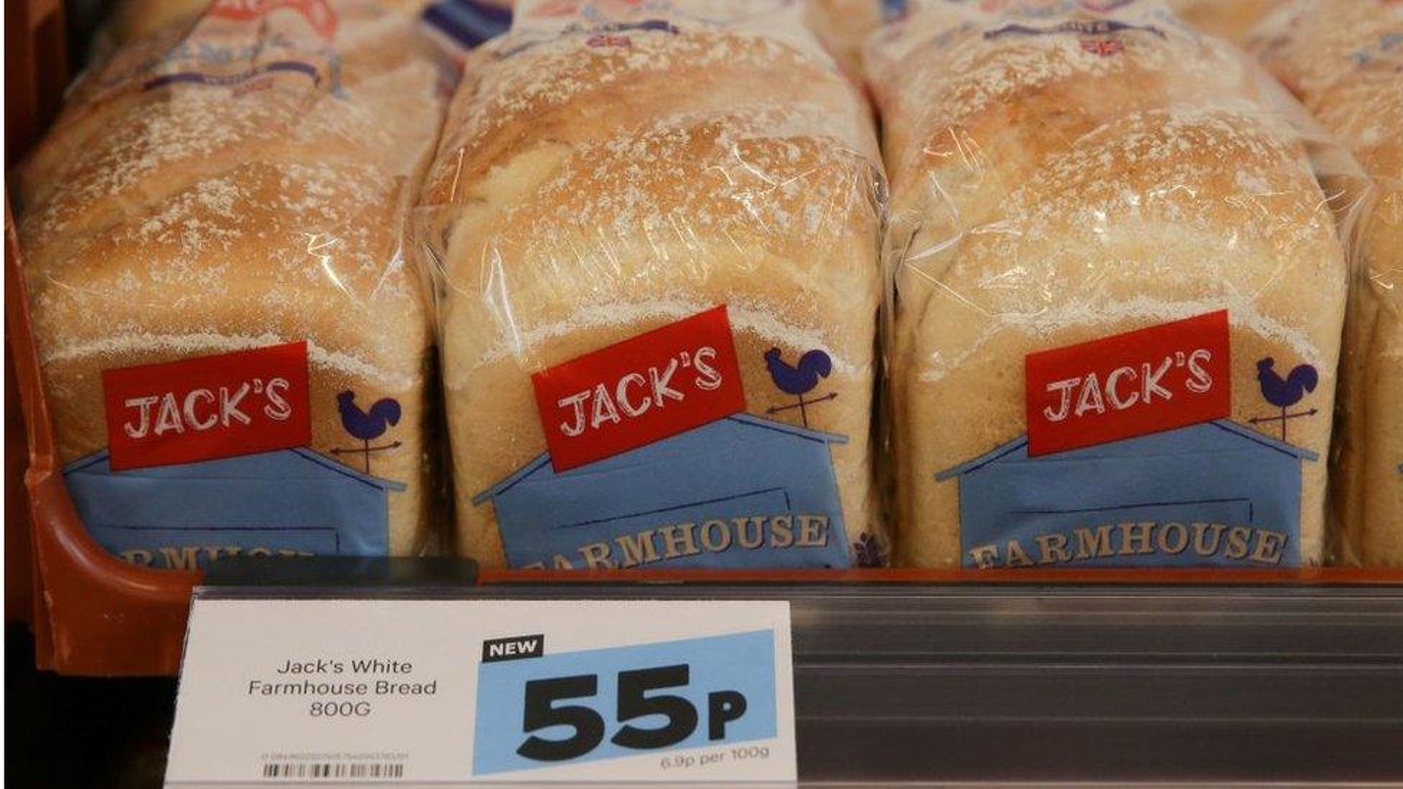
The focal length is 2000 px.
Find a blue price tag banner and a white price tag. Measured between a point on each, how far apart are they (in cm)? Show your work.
Blue price tag banner: at (626, 702), depth ≈ 44.4 cm
White price tag: at (486, 693), depth ≈ 44.5 cm
Gap in the image plane ≈ 3.1 cm
Depth gap = 44.5 − 44.4 = 0.1 cm
Total distance = √(gap in the image plane² + depth gap²) = √(3.1² + 0.1²) = 3.1 cm
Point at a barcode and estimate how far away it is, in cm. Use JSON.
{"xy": [332, 769], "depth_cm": 43.4}
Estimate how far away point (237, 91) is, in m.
0.565
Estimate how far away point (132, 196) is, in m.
0.520
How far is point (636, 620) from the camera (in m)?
0.458
